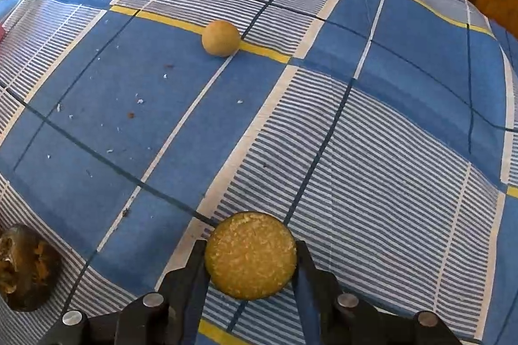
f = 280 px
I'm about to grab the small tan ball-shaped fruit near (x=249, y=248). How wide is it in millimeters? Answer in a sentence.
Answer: From the image, the width of the small tan ball-shaped fruit near (x=249, y=248) is estimated at 35 millimeters.
